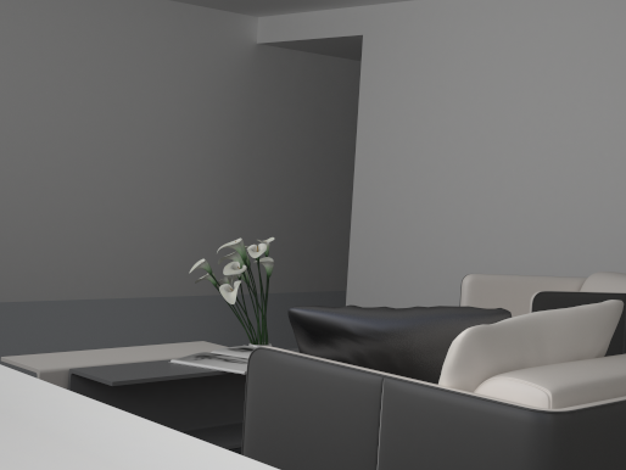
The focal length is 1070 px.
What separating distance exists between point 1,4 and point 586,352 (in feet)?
21.8

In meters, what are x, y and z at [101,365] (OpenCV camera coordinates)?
(-0.80, 0.50, 4.19)

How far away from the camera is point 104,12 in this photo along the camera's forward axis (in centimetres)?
863

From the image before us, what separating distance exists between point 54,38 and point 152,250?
1924 mm

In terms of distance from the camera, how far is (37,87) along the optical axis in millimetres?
8318

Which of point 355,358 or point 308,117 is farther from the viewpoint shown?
point 308,117

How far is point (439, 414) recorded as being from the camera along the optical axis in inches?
88.3

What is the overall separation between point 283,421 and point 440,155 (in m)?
5.51

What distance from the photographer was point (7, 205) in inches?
325

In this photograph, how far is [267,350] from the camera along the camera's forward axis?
265cm

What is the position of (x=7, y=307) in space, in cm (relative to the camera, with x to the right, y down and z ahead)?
(-222, 52, 803)

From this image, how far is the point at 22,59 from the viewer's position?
8.22m

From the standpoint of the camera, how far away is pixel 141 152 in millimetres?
8966

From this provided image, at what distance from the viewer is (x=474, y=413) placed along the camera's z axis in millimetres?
2176

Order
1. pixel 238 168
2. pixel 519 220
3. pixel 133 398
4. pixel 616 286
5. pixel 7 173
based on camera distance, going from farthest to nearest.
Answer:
pixel 238 168 → pixel 7 173 → pixel 519 220 → pixel 616 286 → pixel 133 398

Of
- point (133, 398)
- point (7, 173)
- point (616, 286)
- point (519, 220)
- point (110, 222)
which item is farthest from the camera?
point (110, 222)

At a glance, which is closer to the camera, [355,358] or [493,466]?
[493,466]

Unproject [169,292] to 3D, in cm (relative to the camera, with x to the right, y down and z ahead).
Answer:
(-121, 49, 926)

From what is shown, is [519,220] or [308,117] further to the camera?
[308,117]

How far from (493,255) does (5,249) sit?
367 centimetres

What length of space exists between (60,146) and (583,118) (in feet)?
13.3

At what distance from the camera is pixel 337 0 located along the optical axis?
8.41 metres

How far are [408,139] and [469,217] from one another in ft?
2.85
